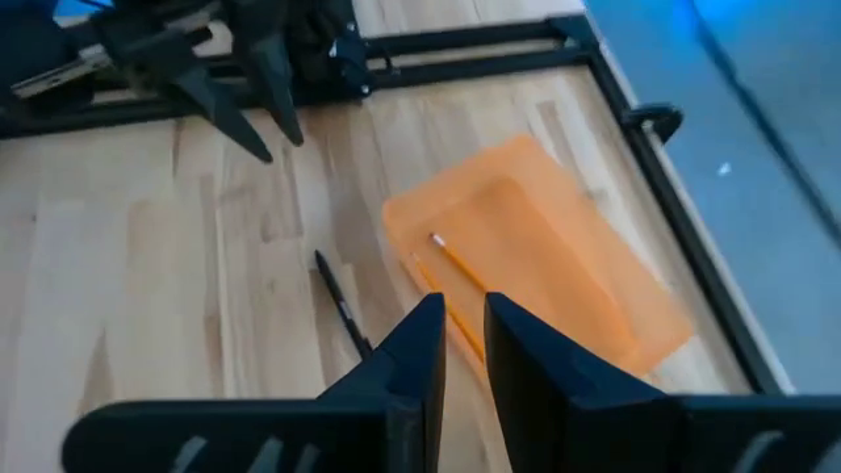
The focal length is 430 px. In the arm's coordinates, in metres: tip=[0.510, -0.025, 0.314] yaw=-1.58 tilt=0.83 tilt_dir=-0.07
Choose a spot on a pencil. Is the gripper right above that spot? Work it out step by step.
Pencil: at (460, 322)
Going straight down, the gripper lands at: (420, 412)
Gap right in the picture: about 0.038 m
Gap up in the picture: about 0.081 m
Picture right, in the arm's axes = (cos(yaw), sin(yaw)) = (cos(-1.58), sin(-1.58)) = (-0.009, -1.000)
Picture up, in the arm's axes = (-sin(yaw), cos(yaw)) = (1.000, -0.009)
Move = gap right * picture right + gap up * picture up = 0.038 * (-0.009, -1.000) + 0.081 * (1.000, -0.009) = (0.081, -0.039) m
New position = tip + move = (0.510, -0.025) + (0.081, -0.039) = (0.591, -0.064) m
Distance to move = sqrt(0.081^2 + (-0.039)^2) = 0.090 m
Lined up (within 0.02 m)? 0.090 >= 0.02, so no
